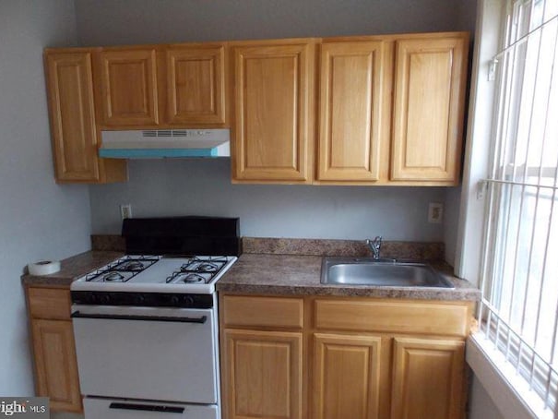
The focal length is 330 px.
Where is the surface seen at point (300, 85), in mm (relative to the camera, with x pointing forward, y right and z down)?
(1737, 110, -646)

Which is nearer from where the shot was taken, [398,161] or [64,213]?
[398,161]

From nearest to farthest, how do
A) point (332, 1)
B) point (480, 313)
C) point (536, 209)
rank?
point (536, 209) < point (480, 313) < point (332, 1)

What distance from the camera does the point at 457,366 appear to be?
1569 millimetres

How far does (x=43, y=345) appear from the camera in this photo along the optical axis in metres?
1.83

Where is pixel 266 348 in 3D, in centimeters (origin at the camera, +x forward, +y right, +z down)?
(169, -7, 70)

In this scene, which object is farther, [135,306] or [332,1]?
[332,1]

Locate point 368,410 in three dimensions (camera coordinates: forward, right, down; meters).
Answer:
(1.66, 0.45, 1.00)

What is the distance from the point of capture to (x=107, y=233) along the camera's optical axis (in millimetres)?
2316

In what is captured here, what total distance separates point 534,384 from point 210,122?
5.85 ft

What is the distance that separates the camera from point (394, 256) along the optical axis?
6.76 feet

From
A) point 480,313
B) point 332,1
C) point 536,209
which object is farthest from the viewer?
point 332,1

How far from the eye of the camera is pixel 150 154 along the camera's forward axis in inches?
70.1

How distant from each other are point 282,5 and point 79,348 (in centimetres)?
221

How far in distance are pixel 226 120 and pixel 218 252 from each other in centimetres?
83

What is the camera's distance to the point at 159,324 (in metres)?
1.64

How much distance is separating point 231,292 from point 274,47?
127 cm

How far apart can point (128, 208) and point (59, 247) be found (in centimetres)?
47

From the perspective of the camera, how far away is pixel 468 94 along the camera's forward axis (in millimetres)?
1669

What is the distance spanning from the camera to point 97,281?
1.68m

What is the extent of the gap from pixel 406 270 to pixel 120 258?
1756 millimetres

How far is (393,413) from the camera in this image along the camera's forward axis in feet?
5.38

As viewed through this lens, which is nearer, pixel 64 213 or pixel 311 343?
pixel 311 343
